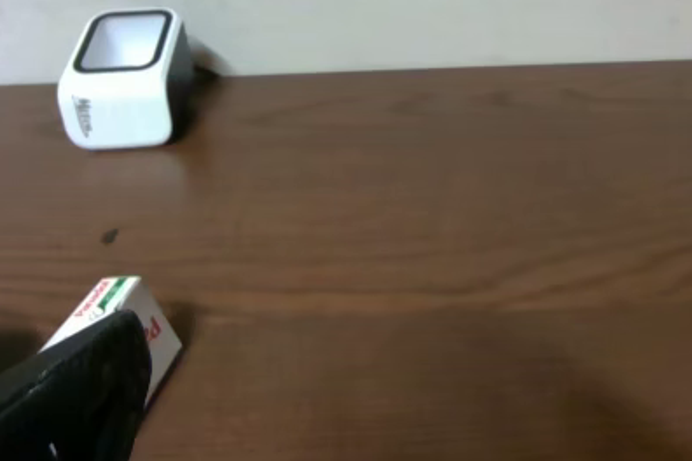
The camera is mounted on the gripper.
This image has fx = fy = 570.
**Tell me whether the jaws would still fall short of the box at (119, 292) once pushed 21 centimetres along their axis. Yes or no?**
no

**How far does the box at (119, 292) sit to either side of the jaws? Measure in centimeters.**
left 14.3 centimetres

